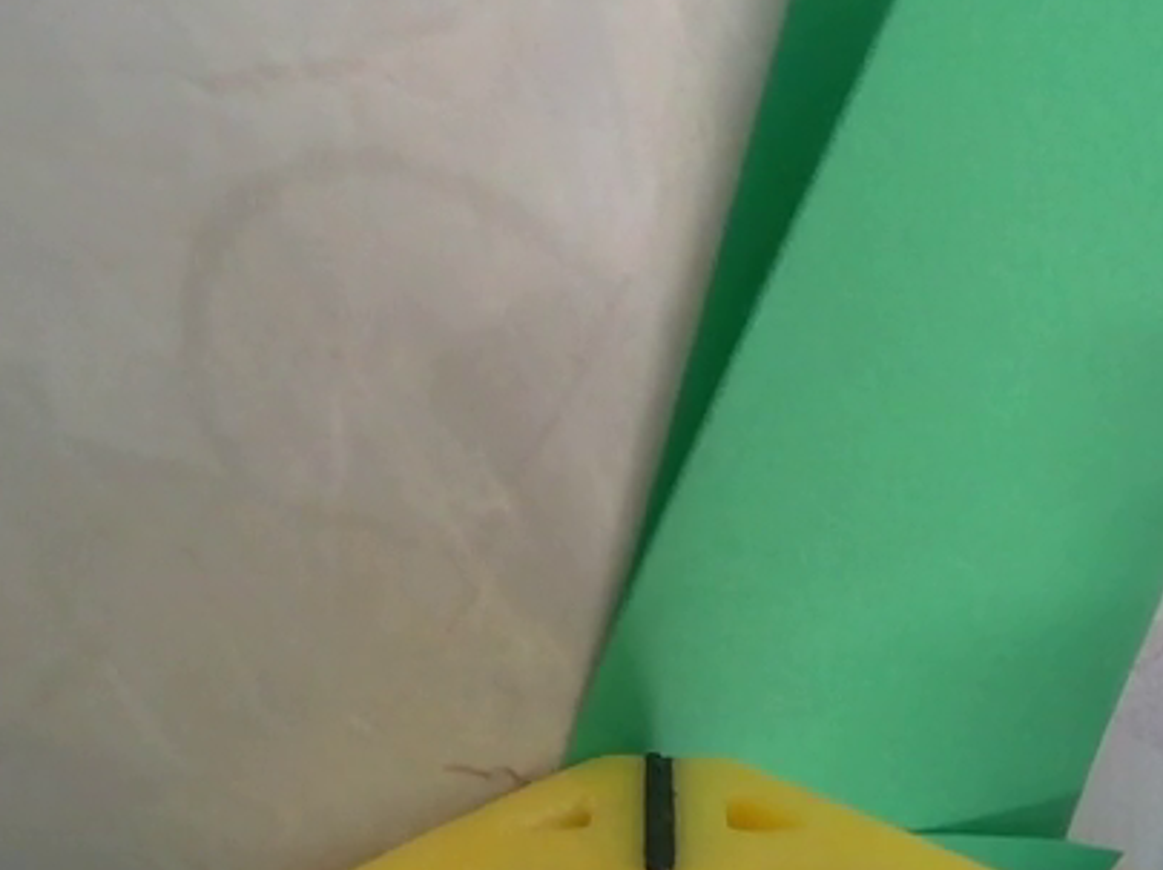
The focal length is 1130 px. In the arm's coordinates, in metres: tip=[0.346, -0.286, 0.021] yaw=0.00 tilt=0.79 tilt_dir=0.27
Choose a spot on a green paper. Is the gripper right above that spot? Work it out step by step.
Green paper: at (920, 532)
Going straight down, the gripper lands at: (633, 802)
Gap right in the image ≈ 0.034 m
Gap up in the image ≈ 0.017 m
Image right, in the arm's axes = (cos(yaw), sin(yaw)) = (cos(0.00), sin(0.00)) = (1.000, 0.000)
Image up, in the arm's axes = (-sin(yaw), cos(yaw)) = (0.000, 1.000)
Move = gap right * image right + gap up * image up = 0.034 * (1.000, 0.000) + 0.017 * (0.000, 1.000) = (0.034, 0.017) m
Goal = tip + move = (0.346, -0.286) + (0.034, 0.017) = (0.380, -0.269) m
Length of the move = sqrt(0.034^2 + 0.017^2) = 0.038 m
Lined up (within 0.02 m)? 0.038 >= 0.02, so no
